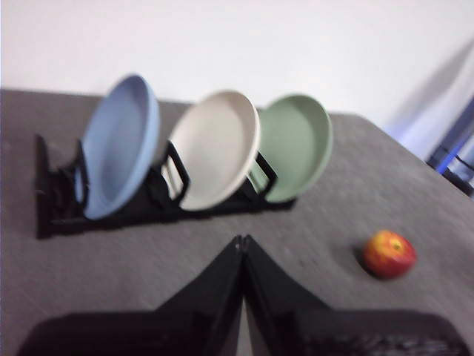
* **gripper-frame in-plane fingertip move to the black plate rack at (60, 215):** 9 inches left / 5 inches down.
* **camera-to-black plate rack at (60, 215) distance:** 17 inches.
